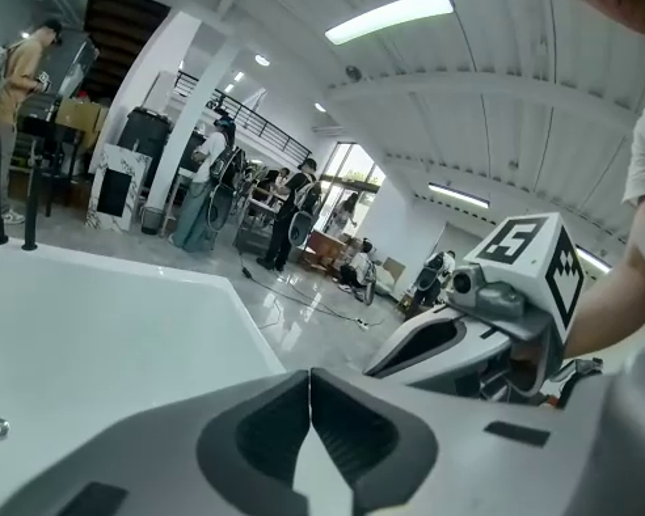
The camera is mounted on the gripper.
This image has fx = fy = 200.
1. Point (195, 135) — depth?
Approximately 2.13 m
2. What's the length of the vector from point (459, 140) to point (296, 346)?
Approximately 3.34 m
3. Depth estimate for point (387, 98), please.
Approximately 2.34 m
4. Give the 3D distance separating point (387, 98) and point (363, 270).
Approximately 2.74 m
